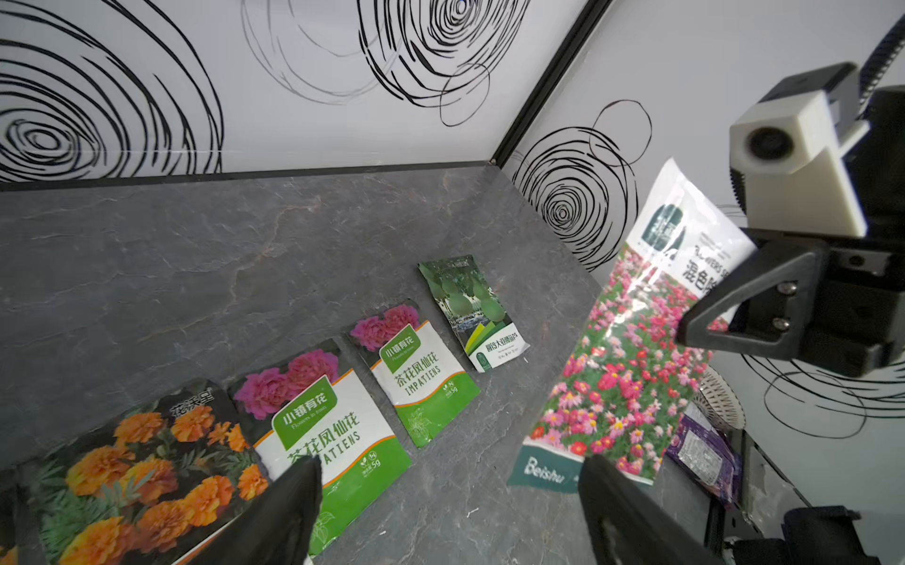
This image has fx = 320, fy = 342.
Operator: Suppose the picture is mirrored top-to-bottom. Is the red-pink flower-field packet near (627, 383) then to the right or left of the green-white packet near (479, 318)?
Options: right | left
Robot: right
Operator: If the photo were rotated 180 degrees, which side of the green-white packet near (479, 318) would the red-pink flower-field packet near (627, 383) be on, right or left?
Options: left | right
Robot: left
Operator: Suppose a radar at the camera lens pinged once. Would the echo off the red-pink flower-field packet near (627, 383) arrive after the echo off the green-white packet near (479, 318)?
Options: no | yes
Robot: no
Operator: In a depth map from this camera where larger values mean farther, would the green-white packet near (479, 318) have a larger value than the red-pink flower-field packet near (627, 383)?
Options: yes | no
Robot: yes
